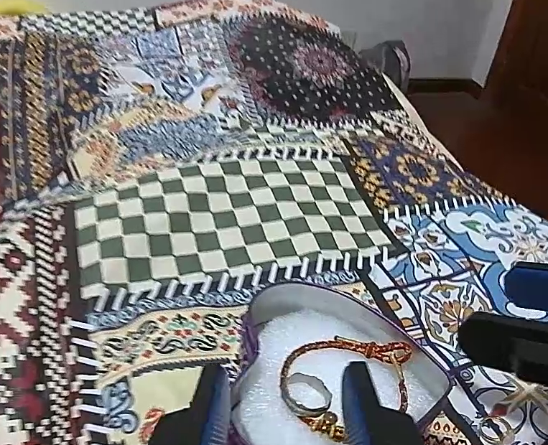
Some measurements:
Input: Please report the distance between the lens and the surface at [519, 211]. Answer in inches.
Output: 14.3
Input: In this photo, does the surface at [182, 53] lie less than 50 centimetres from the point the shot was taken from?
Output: Nope
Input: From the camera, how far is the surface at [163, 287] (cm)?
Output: 24.0
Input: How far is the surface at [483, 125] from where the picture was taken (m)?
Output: 1.894
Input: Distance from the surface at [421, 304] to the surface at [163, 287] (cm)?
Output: 15.5
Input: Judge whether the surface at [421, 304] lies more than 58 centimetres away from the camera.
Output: Nope
